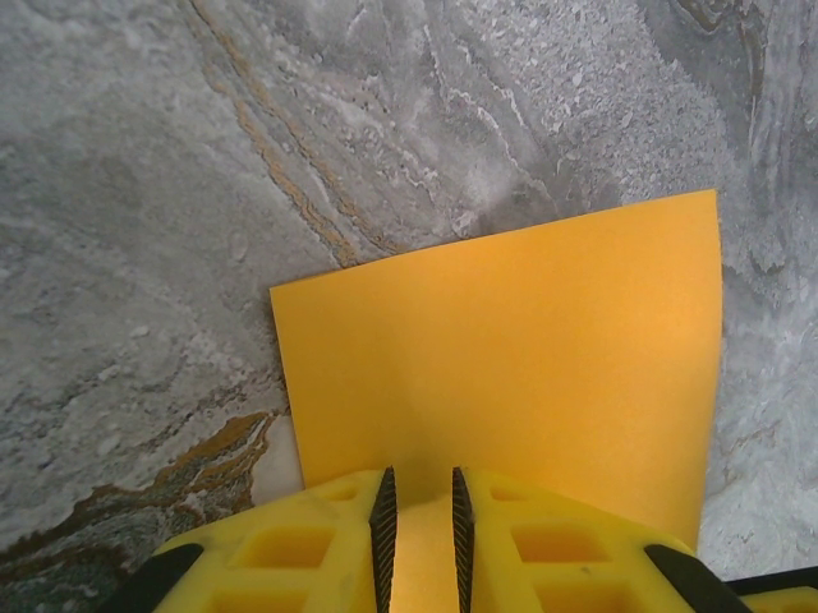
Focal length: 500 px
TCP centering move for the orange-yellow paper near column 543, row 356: Right by 2.8 centimetres, up by 1.1 centimetres
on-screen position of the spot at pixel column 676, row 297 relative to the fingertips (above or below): Above
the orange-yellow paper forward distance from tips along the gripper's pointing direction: 3.2 centimetres
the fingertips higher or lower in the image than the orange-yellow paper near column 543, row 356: Lower
